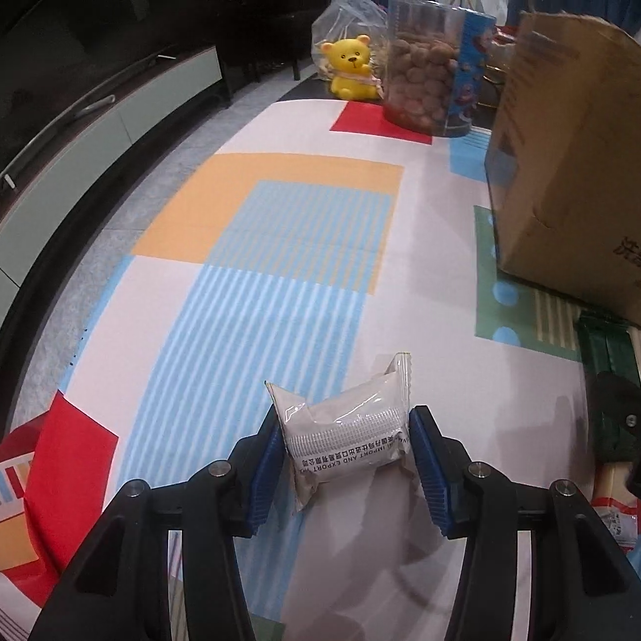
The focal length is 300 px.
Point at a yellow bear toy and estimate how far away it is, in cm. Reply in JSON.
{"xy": [353, 81], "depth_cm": 25.8}
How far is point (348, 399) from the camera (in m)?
0.103
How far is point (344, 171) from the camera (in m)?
0.206
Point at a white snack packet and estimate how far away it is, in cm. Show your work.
Position in the image: (353, 430)
Edges: (285, 445), (408, 414)
Size in the image = sqrt((408 - 285)^2 + (445 - 414)^2) = 127 px
Real size: about 4.3 cm
Distance = focal length * real size / size in the image = 300 * 4.3 / 127 = 10.2 cm
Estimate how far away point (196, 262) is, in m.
0.169
